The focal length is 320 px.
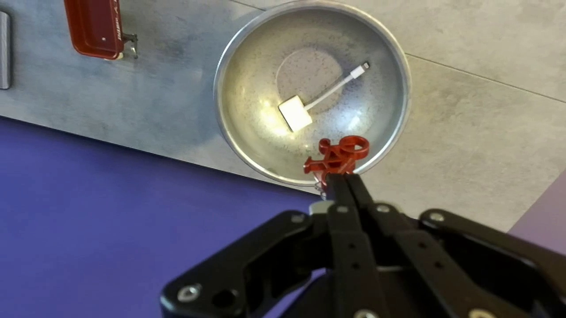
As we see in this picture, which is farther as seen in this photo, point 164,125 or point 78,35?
point 164,125

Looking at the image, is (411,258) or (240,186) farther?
(240,186)

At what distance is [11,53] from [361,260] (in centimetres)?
50.2

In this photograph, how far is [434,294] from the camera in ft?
0.257

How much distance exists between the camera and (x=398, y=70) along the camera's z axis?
312mm

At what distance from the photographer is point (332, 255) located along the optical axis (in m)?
0.094

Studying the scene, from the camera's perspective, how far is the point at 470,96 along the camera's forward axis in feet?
1.296

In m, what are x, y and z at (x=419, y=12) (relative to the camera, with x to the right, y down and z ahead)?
(0.144, -0.160, 0.350)

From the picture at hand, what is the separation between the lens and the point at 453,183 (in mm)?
465

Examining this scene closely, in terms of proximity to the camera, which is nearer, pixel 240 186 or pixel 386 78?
pixel 386 78

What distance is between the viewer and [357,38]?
334mm

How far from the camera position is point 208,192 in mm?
478

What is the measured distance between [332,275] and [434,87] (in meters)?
0.367

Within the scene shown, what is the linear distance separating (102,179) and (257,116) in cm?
24.4

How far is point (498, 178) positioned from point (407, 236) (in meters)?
0.439

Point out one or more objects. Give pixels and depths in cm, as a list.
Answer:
- white adapter (295, 113): 40.3 cm
- silver bowl (247, 74): 36.0 cm

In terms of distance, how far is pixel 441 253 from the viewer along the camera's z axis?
9.3 cm

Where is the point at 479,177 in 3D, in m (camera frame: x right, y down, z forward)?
(0.273, 0.023, 0.457)
